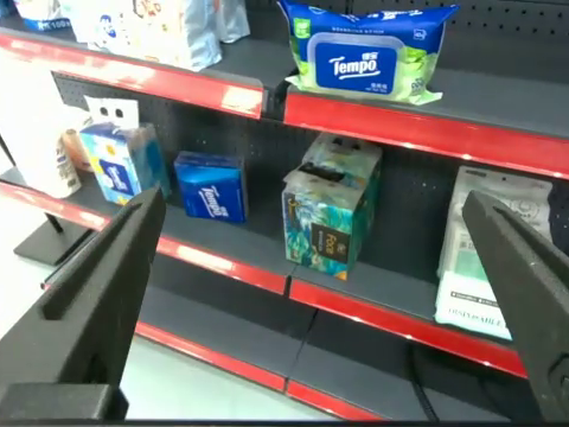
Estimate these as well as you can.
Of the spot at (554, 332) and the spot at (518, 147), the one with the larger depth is the spot at (518, 147).
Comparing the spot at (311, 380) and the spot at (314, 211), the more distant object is the spot at (311, 380).
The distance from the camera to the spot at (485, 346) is 64.6 centimetres.
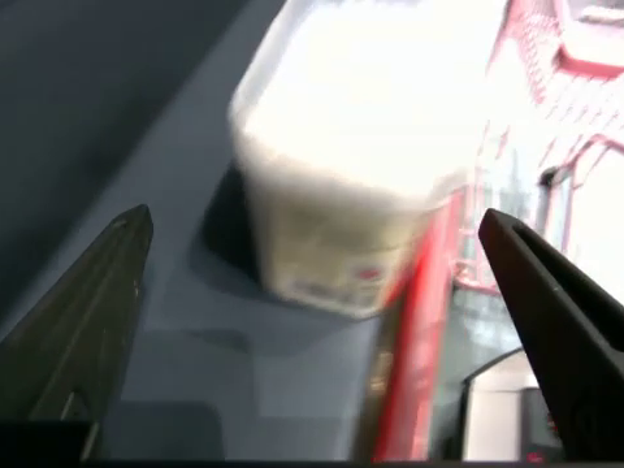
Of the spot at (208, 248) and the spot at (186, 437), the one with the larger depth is the spot at (208, 248).
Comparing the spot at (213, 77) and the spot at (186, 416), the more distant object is the spot at (213, 77).
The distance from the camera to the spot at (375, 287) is 14.2 centimetres.
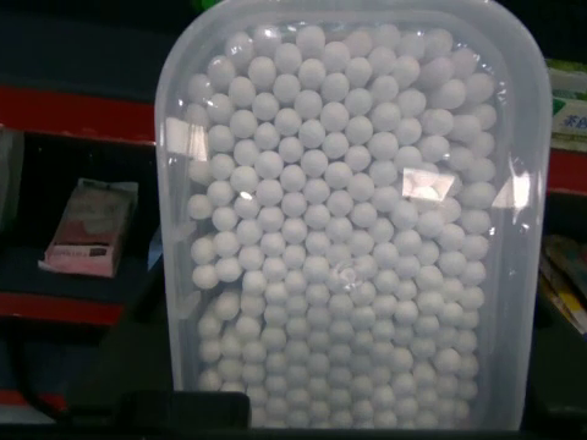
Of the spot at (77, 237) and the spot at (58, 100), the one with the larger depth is the spot at (77, 237).
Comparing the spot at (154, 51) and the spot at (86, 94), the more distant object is the spot at (154, 51).
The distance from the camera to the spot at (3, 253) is 71.5 centimetres.
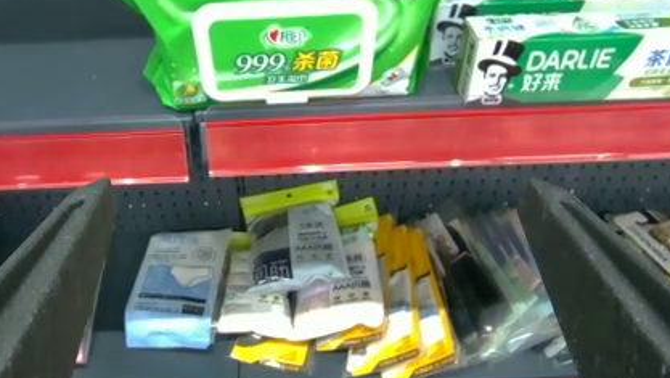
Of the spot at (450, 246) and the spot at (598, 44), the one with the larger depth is the spot at (450, 246).
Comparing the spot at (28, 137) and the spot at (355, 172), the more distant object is the spot at (355, 172).
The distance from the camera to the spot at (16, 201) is 77.3 centimetres.
